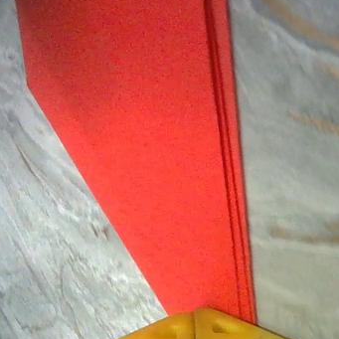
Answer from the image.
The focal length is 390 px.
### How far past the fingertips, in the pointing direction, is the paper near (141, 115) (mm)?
25 millimetres.

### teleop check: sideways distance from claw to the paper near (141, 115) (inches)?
0.5 inches to the left.

